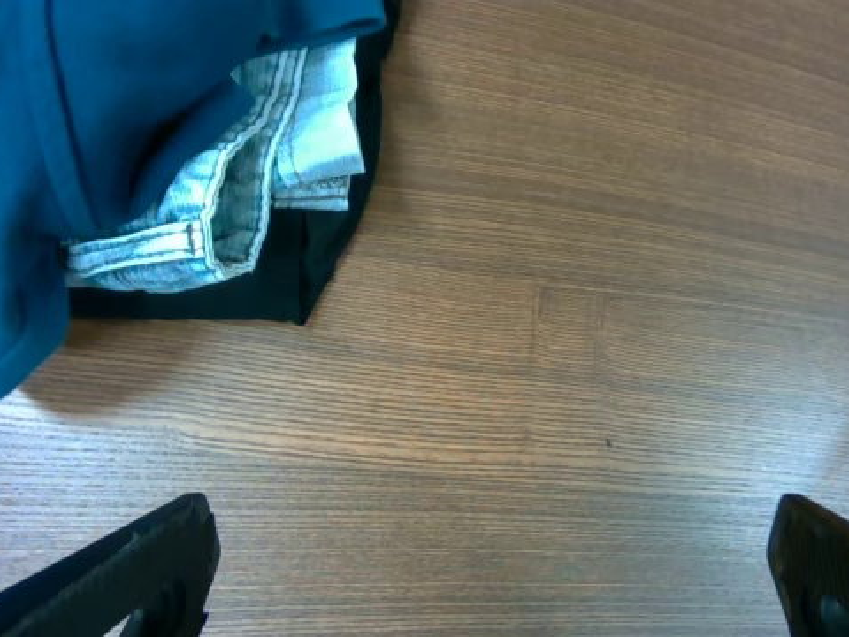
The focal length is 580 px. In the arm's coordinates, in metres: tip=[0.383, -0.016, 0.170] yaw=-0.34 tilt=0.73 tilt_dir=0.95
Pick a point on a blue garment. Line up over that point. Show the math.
Blue garment: at (85, 96)
Where the gripper would land: (398, 483)
Gap right in the picture ≈ -0.104 m
Gap up in the picture ≈ 0.110 m
Picture right, in the arm's axes = (cos(yaw), sin(yaw)) = (cos(-0.34), sin(-0.34)) = (0.943, -0.333)
Picture up, in the arm's axes = (-sin(yaw), cos(yaw)) = (0.333, 0.943)
Move = gap right × picture right + gap up × picture up = -0.104 × (0.943, -0.333) + 0.110 × (0.333, 0.943) = (-0.061, 0.138) m
Target = tip + move = (0.383, -0.016) + (-0.061, 0.138) = (0.322, 0.122) m
Length of the move = √((-0.061)² + 0.138²) = 0.151 m
Lined up before the move (within 0.02 m)? 0.151 ≥ 0.02, so no
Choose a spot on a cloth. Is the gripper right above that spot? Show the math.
Cloth: at (271, 294)
Where the gripper would land: (398, 483)
Gap right in the picture ≈ -0.061 m
Gap up in the picture ≈ 0.080 m
Picture right, in the arm's axes = (cos(yaw), sin(yaw)) = (cos(-0.34), sin(-0.34)) = (0.943, -0.333)
Picture up, in the arm's axes = (-sin(yaw), cos(yaw)) = (0.333, 0.943)
Move = gap right × picture right + gap up × picture up = -0.061 × (0.943, -0.333) + 0.080 × (0.333, 0.943) = (-0.031, 0.096) m
Target = tip + move = (0.383, -0.016) + (-0.031, 0.096) = (0.352, 0.080) m
Length of the move = √((-0.031)² + 0.096²) = 0.101 m
Lined up (within 0.02 m)? 0.101 ≥ 0.02, so no
